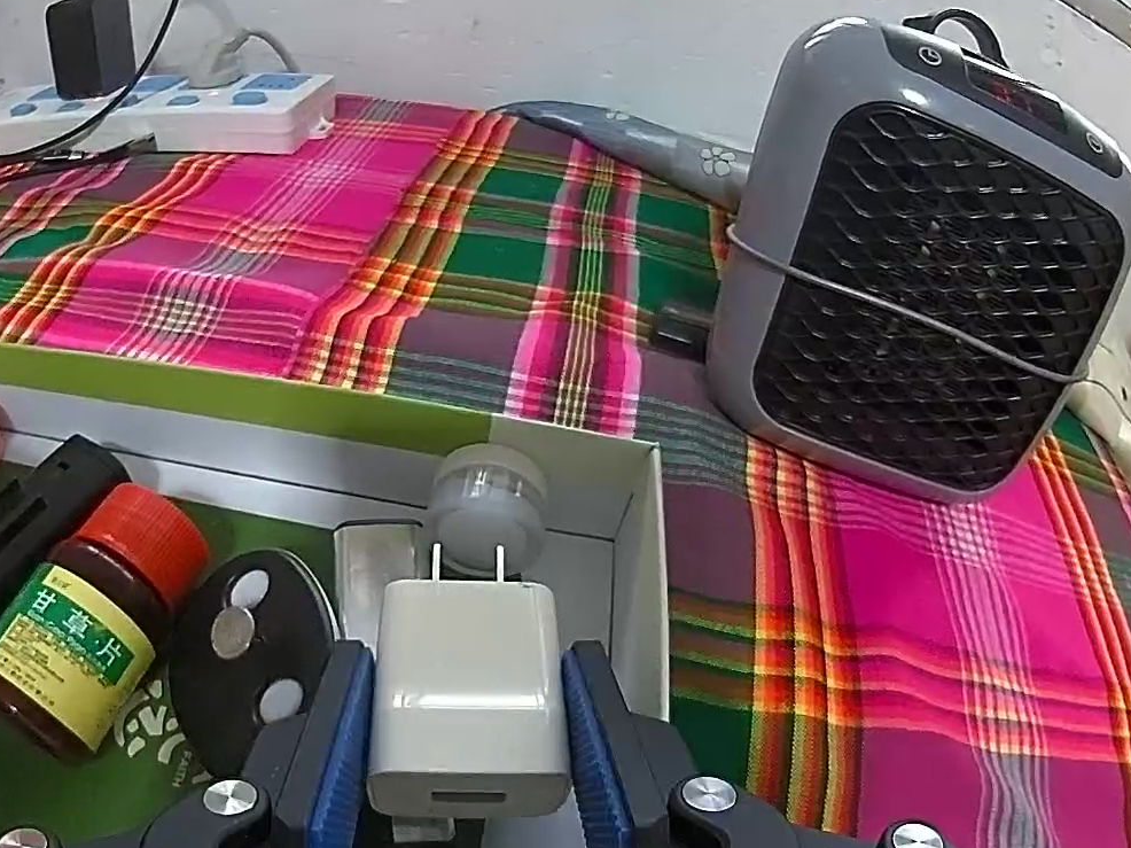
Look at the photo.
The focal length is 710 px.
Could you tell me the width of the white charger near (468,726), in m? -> 0.03m
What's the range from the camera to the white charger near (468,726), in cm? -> 10cm
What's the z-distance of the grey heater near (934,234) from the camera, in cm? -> 14cm
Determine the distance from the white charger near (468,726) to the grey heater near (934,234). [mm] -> 157mm
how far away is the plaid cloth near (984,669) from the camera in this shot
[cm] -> 16cm
